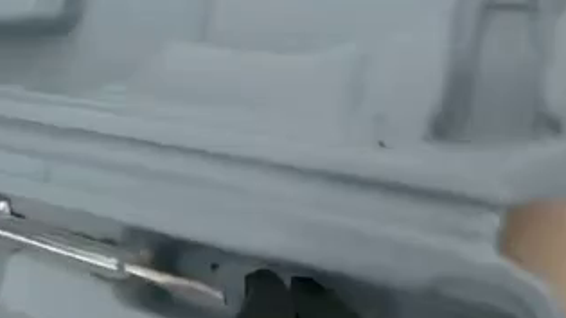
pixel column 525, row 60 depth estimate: 11.1 cm
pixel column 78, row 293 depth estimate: 13.0 cm
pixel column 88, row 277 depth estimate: 12.9 cm
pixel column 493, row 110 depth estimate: 11.1 cm
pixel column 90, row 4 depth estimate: 14.5 cm
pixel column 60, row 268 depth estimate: 13.1 cm
